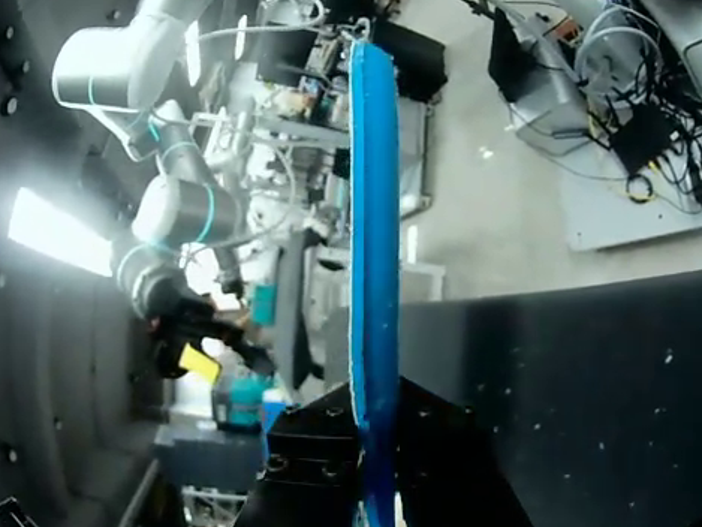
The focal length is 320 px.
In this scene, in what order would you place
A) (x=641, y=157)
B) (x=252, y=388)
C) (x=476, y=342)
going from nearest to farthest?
1. (x=476, y=342)
2. (x=641, y=157)
3. (x=252, y=388)

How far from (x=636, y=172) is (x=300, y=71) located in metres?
2.063

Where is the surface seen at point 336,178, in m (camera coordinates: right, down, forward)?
(-0.170, -0.917, 3.361)

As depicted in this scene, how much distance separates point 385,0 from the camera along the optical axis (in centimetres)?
300.4

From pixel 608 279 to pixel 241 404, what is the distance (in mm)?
1987

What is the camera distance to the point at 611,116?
56.9 cm

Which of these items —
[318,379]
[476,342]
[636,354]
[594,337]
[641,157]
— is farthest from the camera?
[318,379]

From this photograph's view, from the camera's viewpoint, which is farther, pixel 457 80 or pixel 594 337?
pixel 457 80

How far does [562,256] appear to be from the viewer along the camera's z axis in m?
0.890

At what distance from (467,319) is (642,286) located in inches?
6.40

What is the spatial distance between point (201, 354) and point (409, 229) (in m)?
1.850

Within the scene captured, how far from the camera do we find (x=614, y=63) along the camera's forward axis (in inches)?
19.15

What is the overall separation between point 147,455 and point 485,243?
569.7cm

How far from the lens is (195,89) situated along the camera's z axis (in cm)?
434.7

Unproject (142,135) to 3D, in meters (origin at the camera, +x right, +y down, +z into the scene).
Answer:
(-0.439, -0.264, 0.515)

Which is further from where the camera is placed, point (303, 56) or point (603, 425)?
point (303, 56)

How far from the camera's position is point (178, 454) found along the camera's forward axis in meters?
1.400

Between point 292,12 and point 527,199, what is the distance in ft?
16.016

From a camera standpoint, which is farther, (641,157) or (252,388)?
(252,388)

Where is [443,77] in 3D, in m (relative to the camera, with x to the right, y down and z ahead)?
(0.587, -1.241, 1.771)

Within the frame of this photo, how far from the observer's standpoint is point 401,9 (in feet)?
9.293

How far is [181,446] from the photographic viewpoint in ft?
4.645

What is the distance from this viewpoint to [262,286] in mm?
2895
